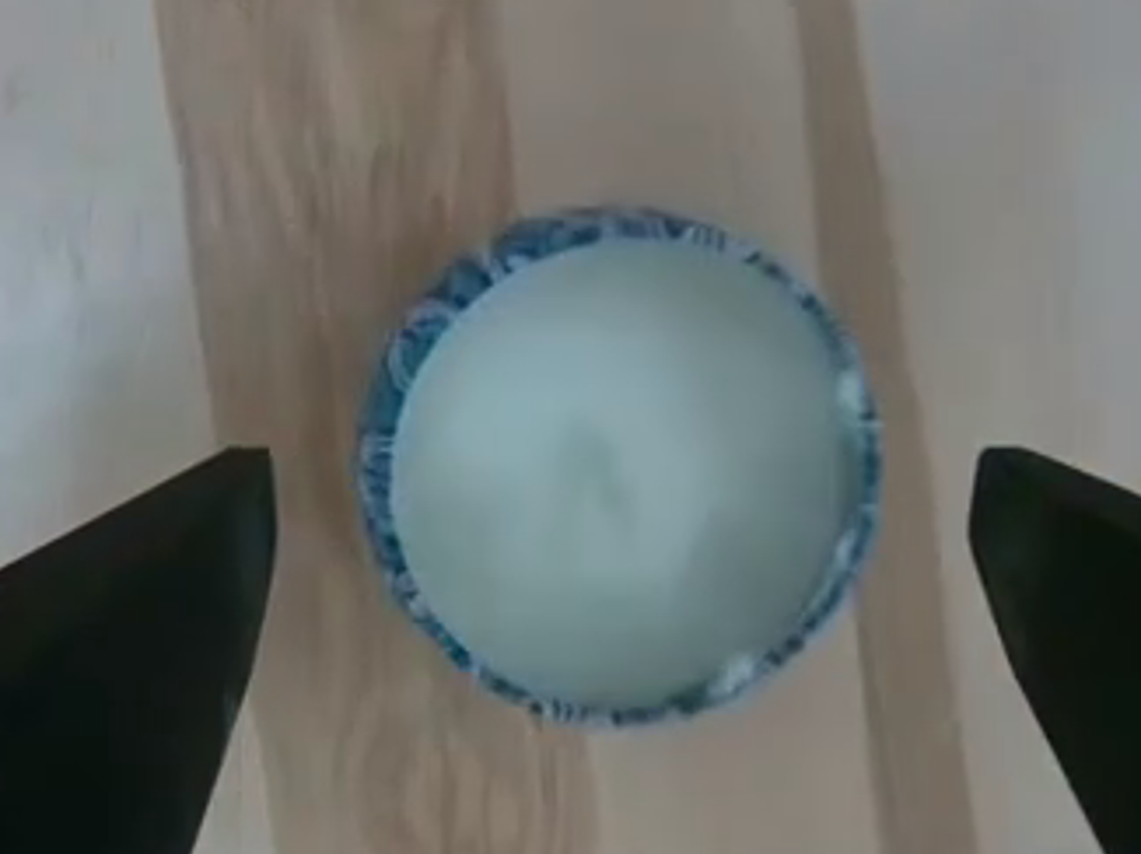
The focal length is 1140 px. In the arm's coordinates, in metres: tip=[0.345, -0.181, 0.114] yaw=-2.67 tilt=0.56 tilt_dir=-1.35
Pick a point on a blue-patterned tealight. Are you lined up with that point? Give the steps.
Blue-patterned tealight: pixel (621, 460)
Where the gripper would land: (587, 513)
Offset right in the picture ≈ 0.004 m
Offset up in the picture ≈ 0.006 m
Picture right, in the arm's axes = (cos(yaw), sin(yaw)) = (cos(-2.67), sin(-2.67)) = (-0.891, -0.454)
Picture up, in the arm's axes = (-sin(yaw), cos(yaw)) = (0.454, -0.891)
Move = offset right × picture right + offset up × picture up = 0.004 × (-0.891, -0.454) + 0.006 × (0.454, -0.891) = (-0.001, -0.007) m
Target = tip + move = (0.345, -0.181) + (-0.001, -0.007) = (0.344, -0.188) m
Distance to move = √((-0.001)² + (-0.007)²) = 0.007 m
Lined up (within 0.02 m)? 0.007 < 0.02, so yes
